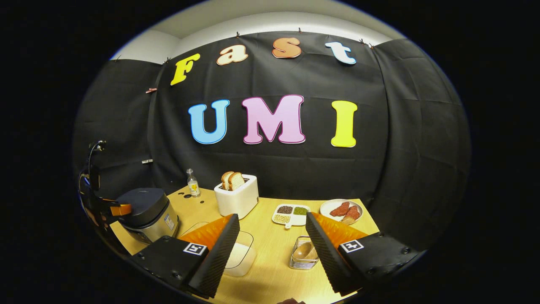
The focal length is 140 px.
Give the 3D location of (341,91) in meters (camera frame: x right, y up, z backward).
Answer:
(0.442, 0.464, -0.677)

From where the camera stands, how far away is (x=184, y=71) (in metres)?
0.758

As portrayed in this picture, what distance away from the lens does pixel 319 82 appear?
0.689 metres

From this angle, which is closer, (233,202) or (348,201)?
(233,202)

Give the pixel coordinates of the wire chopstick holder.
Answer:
[303, 258]

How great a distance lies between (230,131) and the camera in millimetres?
846

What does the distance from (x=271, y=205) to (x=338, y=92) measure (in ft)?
2.828

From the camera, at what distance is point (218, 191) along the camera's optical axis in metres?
0.522

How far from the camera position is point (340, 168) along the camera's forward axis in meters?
0.781

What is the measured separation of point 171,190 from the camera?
39.13 inches

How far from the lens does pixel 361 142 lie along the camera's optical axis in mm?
723

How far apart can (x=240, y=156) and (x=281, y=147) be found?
281mm

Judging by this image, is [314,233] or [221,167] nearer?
[314,233]

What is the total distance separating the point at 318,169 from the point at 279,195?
32.4 cm

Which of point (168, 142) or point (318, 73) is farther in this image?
point (168, 142)

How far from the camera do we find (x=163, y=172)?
954 mm

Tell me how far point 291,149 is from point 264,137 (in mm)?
187

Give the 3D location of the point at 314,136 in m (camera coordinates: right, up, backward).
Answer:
(0.256, 0.131, -0.770)
